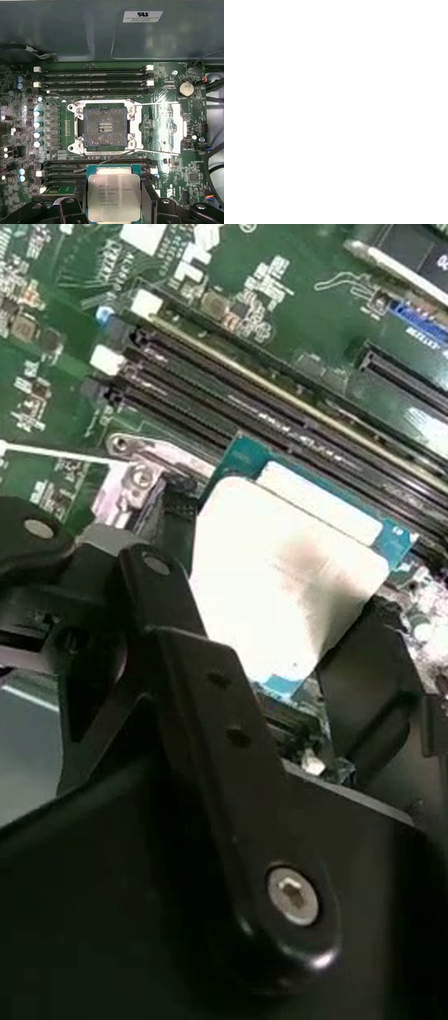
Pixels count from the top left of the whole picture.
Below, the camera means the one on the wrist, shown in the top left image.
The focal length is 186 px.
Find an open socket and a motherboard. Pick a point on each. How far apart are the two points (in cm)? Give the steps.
Open socket: pixel (103, 127), depth ≈ 25.2 cm
Motherboard: pixel (192, 163), depth ≈ 25.6 cm
Difference across the image ≈ 13.4 cm
Depth difference = 25.6 - 25.2 = 0.4 cm
Distance = √(difference across the image² + depth difference²) = √(13.4² + 0.4²) = 13.4 cm
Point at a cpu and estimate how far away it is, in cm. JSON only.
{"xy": [114, 198], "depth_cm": 14.8}
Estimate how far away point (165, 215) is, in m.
0.095
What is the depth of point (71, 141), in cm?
25.3
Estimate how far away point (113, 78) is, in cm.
25.5
